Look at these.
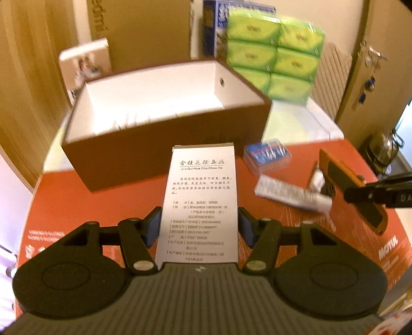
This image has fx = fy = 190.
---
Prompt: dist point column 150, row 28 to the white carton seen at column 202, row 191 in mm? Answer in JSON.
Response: {"estimate_mm": 530}

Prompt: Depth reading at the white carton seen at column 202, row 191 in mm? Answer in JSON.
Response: {"estimate_mm": 143}

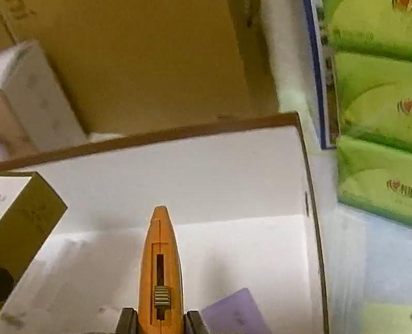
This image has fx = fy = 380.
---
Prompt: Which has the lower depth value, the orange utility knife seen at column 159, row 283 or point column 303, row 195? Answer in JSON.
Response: {"estimate": "orange utility knife seen at column 159, row 283"}

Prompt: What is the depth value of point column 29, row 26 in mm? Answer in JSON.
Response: {"estimate_mm": 444}

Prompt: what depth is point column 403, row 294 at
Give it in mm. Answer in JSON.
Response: {"estimate_mm": 275}

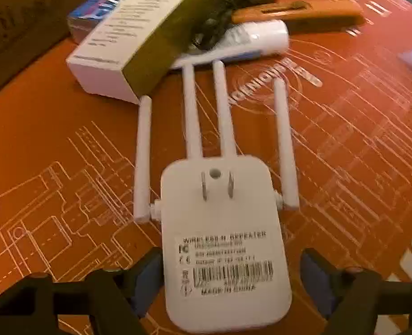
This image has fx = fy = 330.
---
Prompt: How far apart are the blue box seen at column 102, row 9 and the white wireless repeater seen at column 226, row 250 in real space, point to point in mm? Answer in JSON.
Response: {"estimate_mm": 225}

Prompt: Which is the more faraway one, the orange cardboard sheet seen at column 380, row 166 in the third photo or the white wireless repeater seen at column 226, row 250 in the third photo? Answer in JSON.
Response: {"estimate": "orange cardboard sheet"}

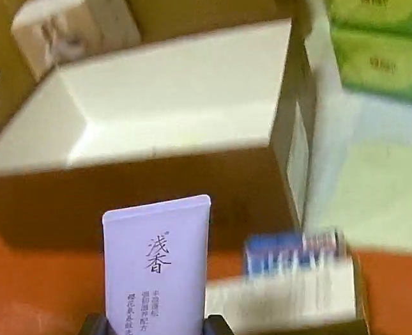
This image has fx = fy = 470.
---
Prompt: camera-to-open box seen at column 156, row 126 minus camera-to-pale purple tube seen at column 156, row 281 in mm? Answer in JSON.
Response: {"estimate_mm": 501}

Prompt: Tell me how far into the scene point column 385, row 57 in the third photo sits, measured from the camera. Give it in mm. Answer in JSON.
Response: {"estimate_mm": 267}

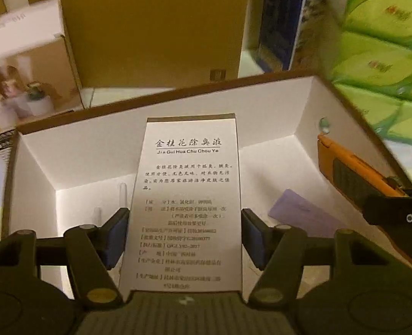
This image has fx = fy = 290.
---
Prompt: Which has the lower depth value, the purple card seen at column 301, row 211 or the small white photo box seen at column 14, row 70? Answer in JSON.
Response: {"estimate": "small white photo box"}

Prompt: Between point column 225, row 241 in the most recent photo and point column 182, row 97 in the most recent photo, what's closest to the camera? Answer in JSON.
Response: {"estimate": "point column 225, row 241 in the most recent photo"}

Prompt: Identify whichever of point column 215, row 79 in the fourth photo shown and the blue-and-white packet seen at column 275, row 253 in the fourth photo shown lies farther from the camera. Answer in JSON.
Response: {"estimate": "point column 215, row 79 in the fourth photo shown"}

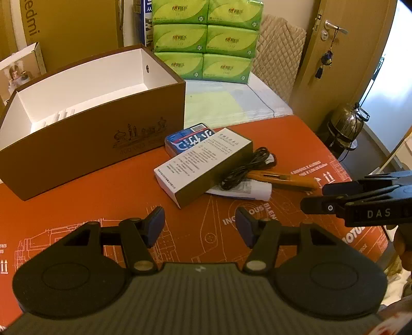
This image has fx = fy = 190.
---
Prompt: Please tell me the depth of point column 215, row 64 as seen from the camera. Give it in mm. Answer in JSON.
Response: {"estimate_mm": 461}

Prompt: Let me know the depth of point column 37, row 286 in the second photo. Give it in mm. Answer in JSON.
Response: {"estimate_mm": 363}

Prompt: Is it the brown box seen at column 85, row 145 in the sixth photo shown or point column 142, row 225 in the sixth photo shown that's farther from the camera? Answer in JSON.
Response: {"estimate": "brown box seen at column 85, row 145 in the sixth photo shown"}

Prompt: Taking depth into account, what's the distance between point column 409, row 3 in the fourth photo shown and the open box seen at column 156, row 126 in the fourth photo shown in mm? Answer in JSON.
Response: {"estimate_mm": 356}

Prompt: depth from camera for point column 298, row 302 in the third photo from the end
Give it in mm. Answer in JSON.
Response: {"estimate_mm": 300}

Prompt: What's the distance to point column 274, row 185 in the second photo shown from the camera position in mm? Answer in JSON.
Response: {"estimate_mm": 340}

